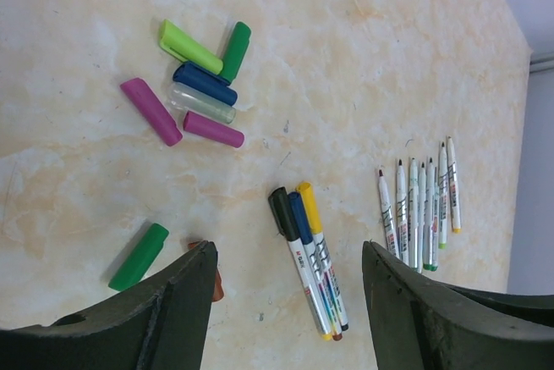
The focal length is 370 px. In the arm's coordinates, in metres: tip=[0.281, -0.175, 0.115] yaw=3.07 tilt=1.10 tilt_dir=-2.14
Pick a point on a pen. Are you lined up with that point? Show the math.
Pen: pixel (278, 201)
Where the gripper would land if lowered straight down: (174, 237)
Gap right in the image ~ 0.076 m
Gap up in the image ~ 0.025 m
Image right, in the arm's axes = (cos(yaw), sin(yaw)) = (cos(3.07), sin(3.07)) = (-0.997, 0.072)
Image up, in the arm's axes = (-sin(yaw), cos(yaw)) = (-0.072, -0.997)
Move = gap right * image right + gap up * image up = 0.076 * (-0.997, 0.072) + 0.025 * (-0.072, -0.997) = (-0.078, -0.019) m
New position = tip + move = (0.281, -0.175) + (-0.078, -0.019) = (0.203, -0.194) m
Distance to move = sqrt((-0.078)**2 + (-0.019)**2) = 0.080 m
Lined up (within 0.02 m)? 0.080 >= 0.02, so no
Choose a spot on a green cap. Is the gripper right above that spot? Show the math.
Green cap: pixel (176, 42)
Where the gripper would land if lowered straight down: (174, 237)
Gap right in the image ~ -0.009 m
Gap up in the image ~ 0.113 m
Image right, in the arm's axes = (cos(yaw), sin(yaw)) = (cos(3.07), sin(3.07)) = (-0.997, 0.072)
Image up, in the arm's axes = (-sin(yaw), cos(yaw)) = (-0.072, -0.997)
Move = gap right * image right + gap up * image up = -0.009 * (-0.997, 0.072) + 0.113 * (-0.072, -0.997) = (0.001, -0.113) m
New position = tip + move = (0.281, -0.175) + (0.001, -0.113) = (0.282, -0.288) m
Distance to move = sqrt(0.001**2 + (-0.113)**2) = 0.113 m
Lined up (within 0.02 m)? 0.113 >= 0.02, so no
